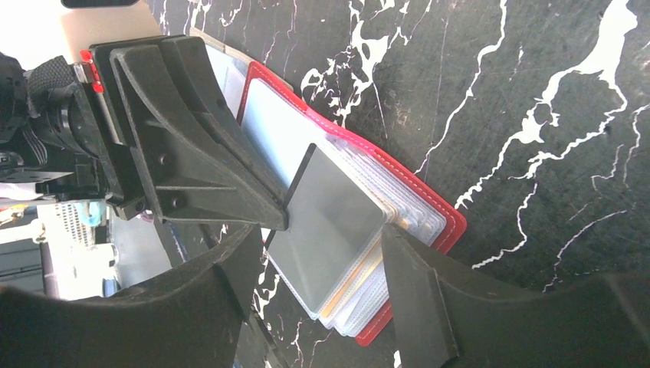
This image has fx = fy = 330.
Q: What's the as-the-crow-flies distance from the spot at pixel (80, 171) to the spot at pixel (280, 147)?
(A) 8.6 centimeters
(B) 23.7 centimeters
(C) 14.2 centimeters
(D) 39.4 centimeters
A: (D) 39.4 centimeters
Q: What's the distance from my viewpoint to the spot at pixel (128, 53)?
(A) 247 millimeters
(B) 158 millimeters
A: (B) 158 millimeters
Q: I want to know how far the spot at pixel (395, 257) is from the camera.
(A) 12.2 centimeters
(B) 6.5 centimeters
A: (A) 12.2 centimeters
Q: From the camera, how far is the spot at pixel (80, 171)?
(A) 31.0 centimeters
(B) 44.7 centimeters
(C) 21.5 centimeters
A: (B) 44.7 centimeters
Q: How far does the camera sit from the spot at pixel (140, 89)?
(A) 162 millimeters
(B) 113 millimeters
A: (A) 162 millimeters
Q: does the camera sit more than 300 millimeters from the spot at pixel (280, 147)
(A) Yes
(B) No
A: (B) No
